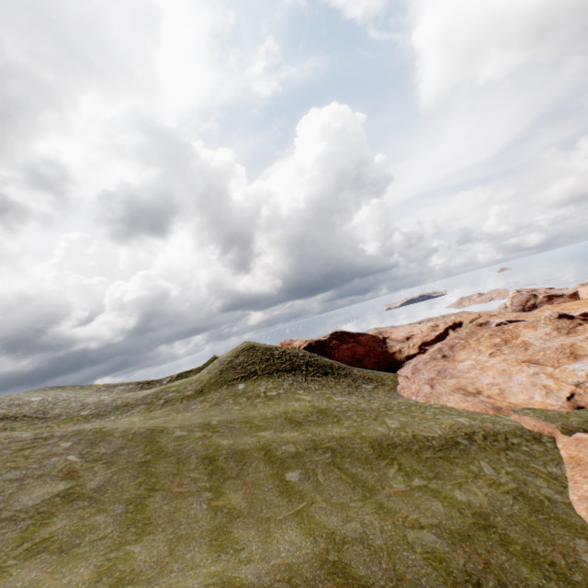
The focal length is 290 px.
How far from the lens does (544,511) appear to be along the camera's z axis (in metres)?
12.0

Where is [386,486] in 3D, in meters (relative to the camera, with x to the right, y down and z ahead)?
(4.36, 9.09, 13.88)

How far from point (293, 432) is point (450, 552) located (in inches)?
463

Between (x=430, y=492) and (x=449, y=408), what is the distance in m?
14.5

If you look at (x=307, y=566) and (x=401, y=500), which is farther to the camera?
(x=401, y=500)

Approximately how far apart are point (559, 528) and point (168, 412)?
30463mm

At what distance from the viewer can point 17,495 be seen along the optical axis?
12344 millimetres

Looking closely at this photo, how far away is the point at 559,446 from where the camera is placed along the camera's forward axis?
1739cm

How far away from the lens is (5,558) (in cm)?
928

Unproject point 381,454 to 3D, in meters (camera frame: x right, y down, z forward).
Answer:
(5.00, 9.13, 16.75)

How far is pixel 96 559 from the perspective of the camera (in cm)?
906

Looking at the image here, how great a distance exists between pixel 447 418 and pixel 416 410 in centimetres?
377

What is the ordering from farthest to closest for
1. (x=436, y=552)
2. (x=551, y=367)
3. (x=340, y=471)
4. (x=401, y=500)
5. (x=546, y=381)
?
(x=551, y=367) → (x=546, y=381) → (x=340, y=471) → (x=401, y=500) → (x=436, y=552)

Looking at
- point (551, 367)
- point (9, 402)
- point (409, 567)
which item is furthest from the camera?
point (9, 402)

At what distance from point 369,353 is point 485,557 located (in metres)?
46.9

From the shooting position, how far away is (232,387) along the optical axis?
114 feet

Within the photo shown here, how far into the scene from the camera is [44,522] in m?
11.0

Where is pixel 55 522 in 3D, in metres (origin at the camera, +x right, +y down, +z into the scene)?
(-8.95, 8.57, 11.03)

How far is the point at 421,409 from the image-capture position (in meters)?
26.1

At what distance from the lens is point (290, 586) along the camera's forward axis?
24.6 feet

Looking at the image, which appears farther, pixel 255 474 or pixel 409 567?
pixel 255 474

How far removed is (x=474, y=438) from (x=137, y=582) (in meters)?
19.0

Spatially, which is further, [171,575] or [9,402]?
[9,402]
